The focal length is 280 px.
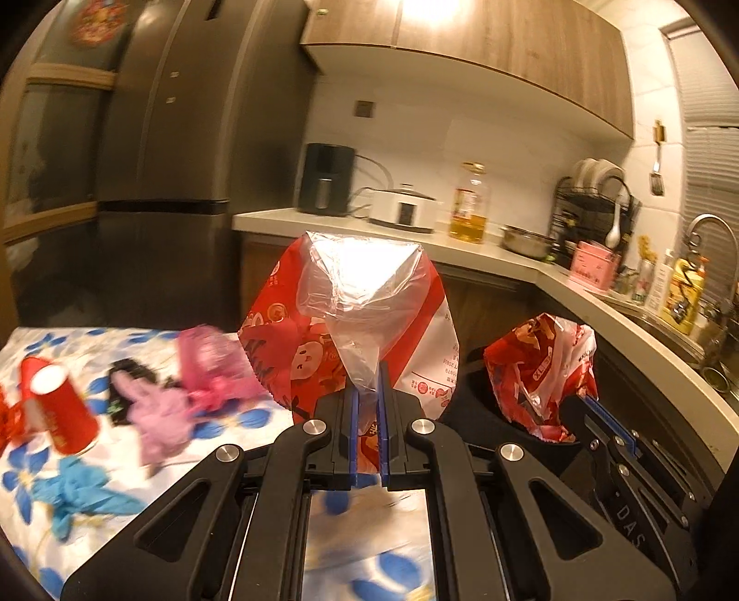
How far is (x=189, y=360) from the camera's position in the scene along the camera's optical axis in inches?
10.92

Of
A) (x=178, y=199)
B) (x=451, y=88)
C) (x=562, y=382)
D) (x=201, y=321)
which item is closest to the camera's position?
(x=562, y=382)

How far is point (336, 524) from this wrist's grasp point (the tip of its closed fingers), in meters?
0.17

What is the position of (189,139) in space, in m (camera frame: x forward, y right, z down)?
(0.620, -0.525, -0.479)

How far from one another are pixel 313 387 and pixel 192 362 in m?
0.24

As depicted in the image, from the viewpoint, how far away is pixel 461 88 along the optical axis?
1022 mm

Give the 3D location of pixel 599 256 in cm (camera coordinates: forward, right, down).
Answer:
(65.5, 71.5, -14.2)

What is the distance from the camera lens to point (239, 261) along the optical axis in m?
0.90

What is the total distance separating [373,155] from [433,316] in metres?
1.29

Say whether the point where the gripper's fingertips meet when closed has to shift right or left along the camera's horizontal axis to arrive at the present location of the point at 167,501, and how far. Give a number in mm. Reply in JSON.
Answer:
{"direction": "left", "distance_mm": 47}

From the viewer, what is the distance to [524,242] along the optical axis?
106.7 cm

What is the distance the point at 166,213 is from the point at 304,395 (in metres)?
0.90

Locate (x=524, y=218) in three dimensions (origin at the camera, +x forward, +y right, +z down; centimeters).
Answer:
(124.7, 79.5, -42.2)

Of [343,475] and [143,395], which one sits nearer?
[343,475]

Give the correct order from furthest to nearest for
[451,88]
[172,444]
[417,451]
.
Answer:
[451,88] > [172,444] > [417,451]

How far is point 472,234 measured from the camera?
1.09m

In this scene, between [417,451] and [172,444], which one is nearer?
[417,451]

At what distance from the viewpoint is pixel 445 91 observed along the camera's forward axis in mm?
1074

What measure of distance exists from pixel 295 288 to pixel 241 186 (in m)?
0.88

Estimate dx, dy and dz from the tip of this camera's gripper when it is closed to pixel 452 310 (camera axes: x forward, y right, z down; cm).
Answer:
(74.2, 26.9, -0.8)

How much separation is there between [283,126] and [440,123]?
723 millimetres

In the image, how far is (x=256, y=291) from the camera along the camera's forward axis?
0.92 meters

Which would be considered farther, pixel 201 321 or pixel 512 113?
pixel 512 113

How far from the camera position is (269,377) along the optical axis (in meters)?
0.12

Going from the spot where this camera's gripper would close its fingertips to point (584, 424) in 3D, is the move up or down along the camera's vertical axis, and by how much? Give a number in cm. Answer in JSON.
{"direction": "down", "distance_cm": 2.9}

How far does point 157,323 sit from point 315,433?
108.8cm

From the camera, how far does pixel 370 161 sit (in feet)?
4.02
